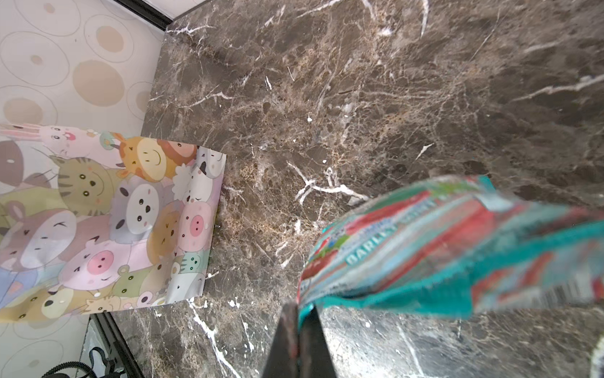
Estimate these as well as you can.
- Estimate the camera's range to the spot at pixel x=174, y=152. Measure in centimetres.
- about 30.6 cm
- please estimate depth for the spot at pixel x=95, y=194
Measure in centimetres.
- about 21.8 cm
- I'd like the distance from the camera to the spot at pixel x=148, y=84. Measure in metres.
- about 0.686 m
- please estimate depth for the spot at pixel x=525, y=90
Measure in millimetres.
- about 174 mm
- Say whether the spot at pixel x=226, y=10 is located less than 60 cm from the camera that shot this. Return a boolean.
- true
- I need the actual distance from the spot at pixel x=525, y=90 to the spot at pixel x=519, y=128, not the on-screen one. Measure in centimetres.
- about 2.7 cm
